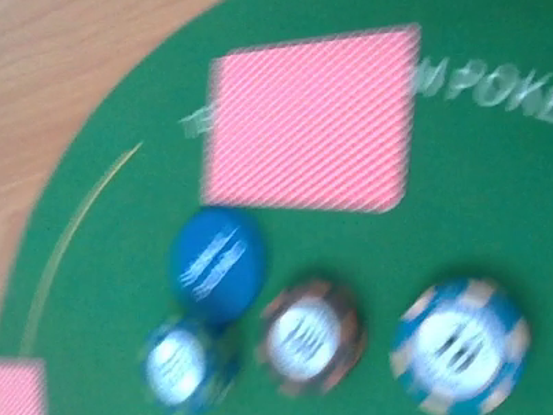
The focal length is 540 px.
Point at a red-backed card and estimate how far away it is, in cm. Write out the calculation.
Pixel: (312, 116)
Opposite edges: (306, 207), (313, 41)
Span in the image = √((313 - 306)² + (207 - 41)²) = 166 px
Physical span ≈ 6.5 cm
Distance from the camera = focal length · physical span / span in the image = 540 · 6.5 / 166 = 21.1 cm
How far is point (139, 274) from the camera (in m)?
0.268
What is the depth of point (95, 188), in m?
0.285
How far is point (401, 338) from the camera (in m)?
0.182
